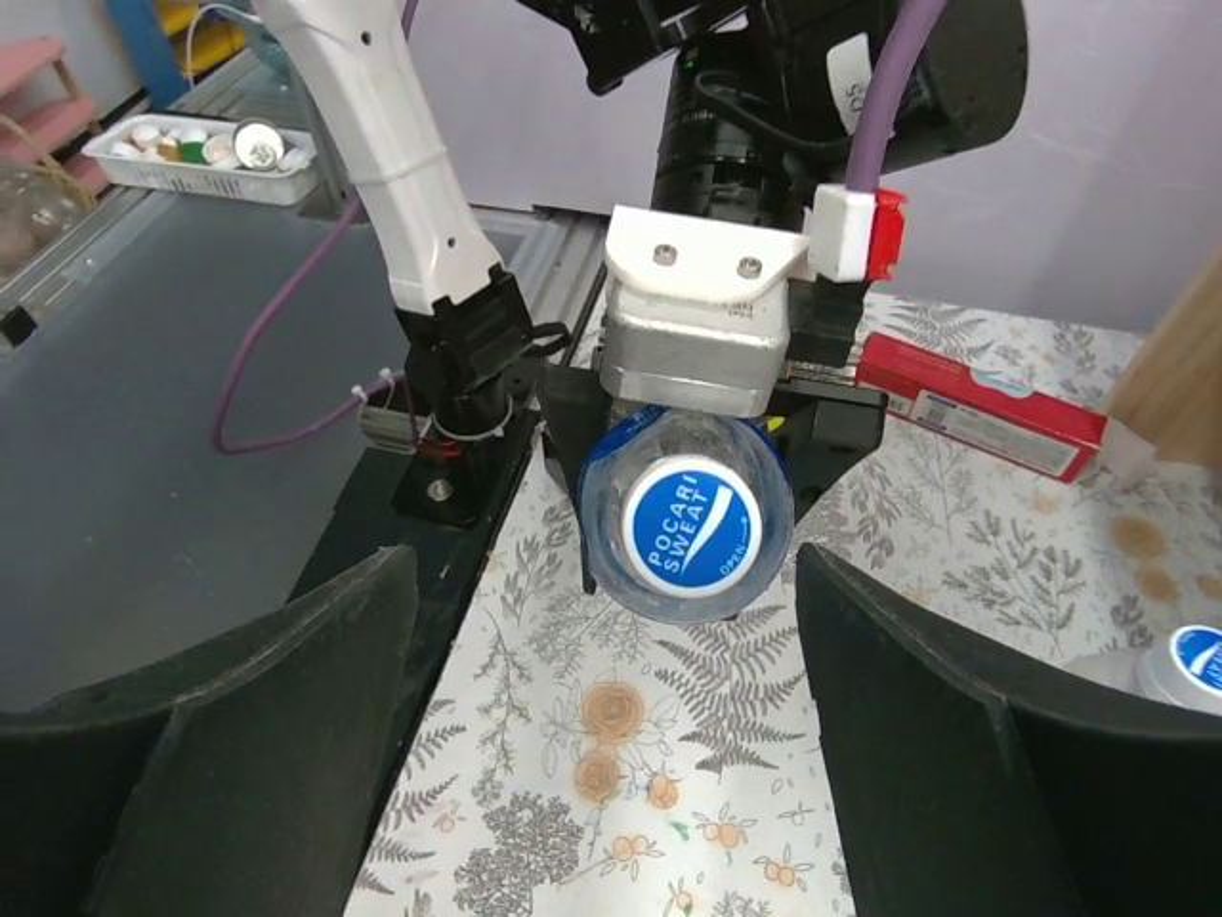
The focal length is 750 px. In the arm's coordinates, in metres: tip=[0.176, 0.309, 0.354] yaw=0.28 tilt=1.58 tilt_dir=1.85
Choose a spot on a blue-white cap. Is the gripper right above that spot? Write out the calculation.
Blue-white cap: at (694, 526)
Going straight down, the gripper lands at: (602, 907)
Gap right in the image ≈ 0.019 m
Gap up in the image ≈ 0.009 m
Image right, in the arm's axes = (cos(yaw), sin(yaw)) = (cos(0.28), sin(0.28)) = (0.961, 0.276)
Image up, in the arm's axes = (-sin(yaw), cos(yaw)) = (-0.276, 0.961)
Move = gap right * image right + gap up * image up = 0.019 * (0.961, 0.276) + 0.009 * (-0.276, 0.961) = (0.016, 0.014) m
New position = tip + move = (0.176, 0.309) + (0.016, 0.014) = (0.192, 0.323) m
Length of the move = sqrt(0.016^2 + 0.014^2) = 0.021 m
Lined up (within 0.02 m)? 0.021 >= 0.02, so no
